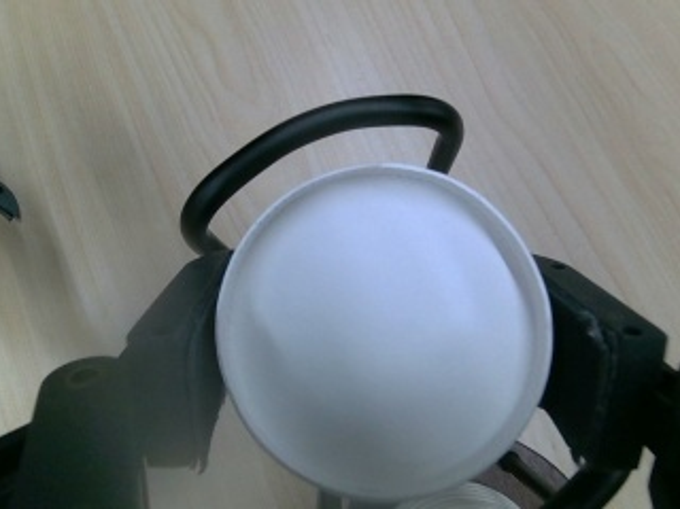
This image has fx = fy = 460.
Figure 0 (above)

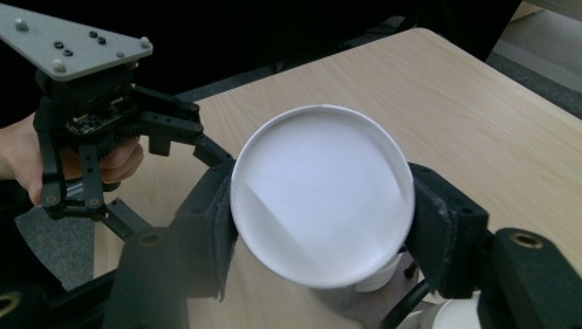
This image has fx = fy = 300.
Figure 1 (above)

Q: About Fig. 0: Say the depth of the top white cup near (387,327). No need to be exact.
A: 3 inches
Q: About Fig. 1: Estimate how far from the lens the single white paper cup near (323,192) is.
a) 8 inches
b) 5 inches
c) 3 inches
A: c)
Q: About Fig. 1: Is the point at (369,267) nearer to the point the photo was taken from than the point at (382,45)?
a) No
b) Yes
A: b)
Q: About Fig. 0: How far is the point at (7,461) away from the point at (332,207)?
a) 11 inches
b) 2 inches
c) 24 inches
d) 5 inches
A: b)
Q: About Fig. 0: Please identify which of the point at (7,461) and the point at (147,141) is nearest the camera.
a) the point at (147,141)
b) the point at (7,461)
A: b)
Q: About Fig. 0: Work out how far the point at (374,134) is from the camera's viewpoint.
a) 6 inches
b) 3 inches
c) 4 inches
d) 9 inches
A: d)
